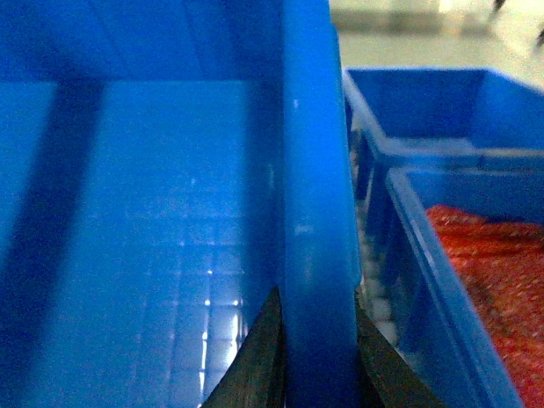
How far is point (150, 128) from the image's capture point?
0.955ft

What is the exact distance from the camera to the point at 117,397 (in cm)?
20.8

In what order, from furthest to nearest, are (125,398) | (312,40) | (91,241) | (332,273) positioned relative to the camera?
(91,241)
(125,398)
(312,40)
(332,273)

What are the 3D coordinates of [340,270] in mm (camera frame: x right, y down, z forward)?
(16, 16, 82)

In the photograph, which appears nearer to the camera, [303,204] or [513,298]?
[303,204]

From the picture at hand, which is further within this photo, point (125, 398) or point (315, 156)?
point (125, 398)

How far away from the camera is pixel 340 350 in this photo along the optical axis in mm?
75

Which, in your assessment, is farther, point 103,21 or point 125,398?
point 103,21

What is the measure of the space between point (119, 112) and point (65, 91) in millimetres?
55

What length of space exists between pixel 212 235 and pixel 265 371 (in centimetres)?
19.1

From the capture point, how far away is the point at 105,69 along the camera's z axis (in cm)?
29.6

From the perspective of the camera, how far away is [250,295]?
23.4 centimetres

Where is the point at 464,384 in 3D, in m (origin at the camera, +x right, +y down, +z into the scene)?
(0.134, 0.126, 0.238)

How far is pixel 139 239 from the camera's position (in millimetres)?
254

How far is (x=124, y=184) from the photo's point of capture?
0.274m

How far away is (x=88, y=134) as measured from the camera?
11.46 inches

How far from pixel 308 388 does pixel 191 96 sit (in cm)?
27.2

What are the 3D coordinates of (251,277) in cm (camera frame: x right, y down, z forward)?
(-1.4, 5.1, 24.1)

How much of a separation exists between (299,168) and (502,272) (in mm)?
350

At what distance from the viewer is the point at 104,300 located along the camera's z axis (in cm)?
23.4

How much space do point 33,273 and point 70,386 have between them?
0.083 meters

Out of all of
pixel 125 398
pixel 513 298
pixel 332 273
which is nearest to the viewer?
pixel 332 273

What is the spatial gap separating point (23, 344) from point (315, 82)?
0.805ft
